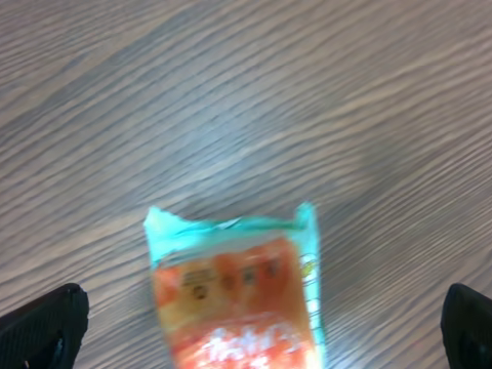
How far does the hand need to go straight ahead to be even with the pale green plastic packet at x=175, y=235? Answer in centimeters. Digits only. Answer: 13.4
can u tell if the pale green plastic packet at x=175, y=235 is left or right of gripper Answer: left
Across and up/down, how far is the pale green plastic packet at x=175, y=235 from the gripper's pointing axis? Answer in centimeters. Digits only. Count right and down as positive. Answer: [-6.2, 6.9]
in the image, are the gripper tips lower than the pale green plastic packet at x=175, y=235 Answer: yes
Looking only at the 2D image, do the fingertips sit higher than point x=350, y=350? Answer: yes
